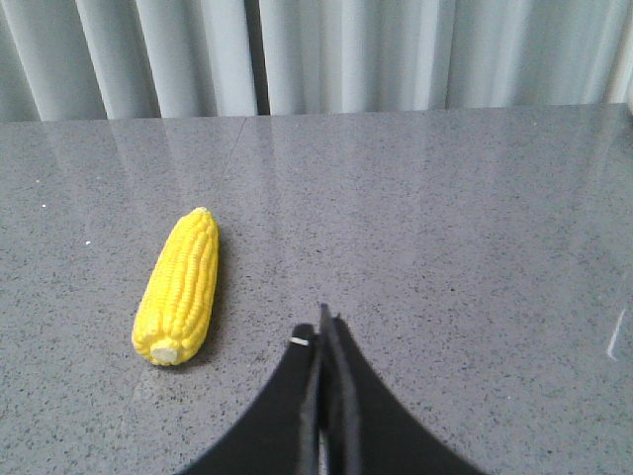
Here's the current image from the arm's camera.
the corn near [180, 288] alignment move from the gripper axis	10.1 cm left and 9.5 cm down
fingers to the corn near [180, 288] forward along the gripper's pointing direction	21.6 cm
